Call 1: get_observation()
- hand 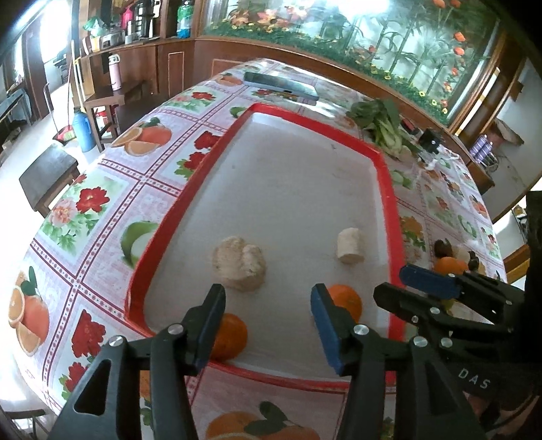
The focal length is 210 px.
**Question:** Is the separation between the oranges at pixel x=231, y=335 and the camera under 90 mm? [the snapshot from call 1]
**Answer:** No

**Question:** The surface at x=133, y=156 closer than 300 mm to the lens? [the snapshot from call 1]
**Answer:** Yes

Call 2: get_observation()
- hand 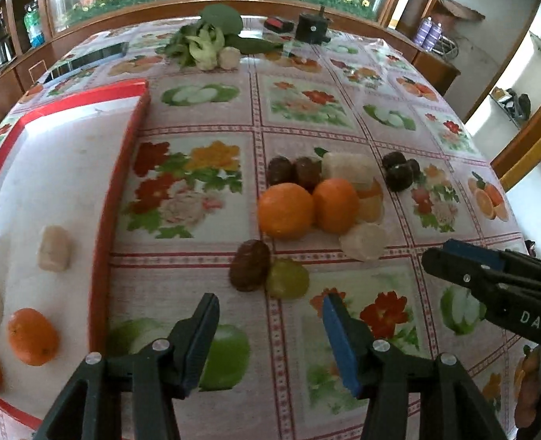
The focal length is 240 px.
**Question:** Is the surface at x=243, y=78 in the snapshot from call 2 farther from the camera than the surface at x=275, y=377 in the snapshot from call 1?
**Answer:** Yes

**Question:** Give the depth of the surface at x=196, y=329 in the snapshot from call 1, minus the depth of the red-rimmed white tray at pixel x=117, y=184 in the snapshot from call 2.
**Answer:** -63 mm

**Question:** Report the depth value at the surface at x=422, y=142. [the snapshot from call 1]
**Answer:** 451 mm

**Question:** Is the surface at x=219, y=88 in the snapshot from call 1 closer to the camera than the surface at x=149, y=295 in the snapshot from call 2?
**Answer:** No

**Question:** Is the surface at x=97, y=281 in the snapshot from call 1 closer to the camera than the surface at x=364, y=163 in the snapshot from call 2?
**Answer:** Yes

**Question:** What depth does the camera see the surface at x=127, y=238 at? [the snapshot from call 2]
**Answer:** 142 mm

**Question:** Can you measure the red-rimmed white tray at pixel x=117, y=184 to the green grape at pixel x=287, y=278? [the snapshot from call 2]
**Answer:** 126 mm

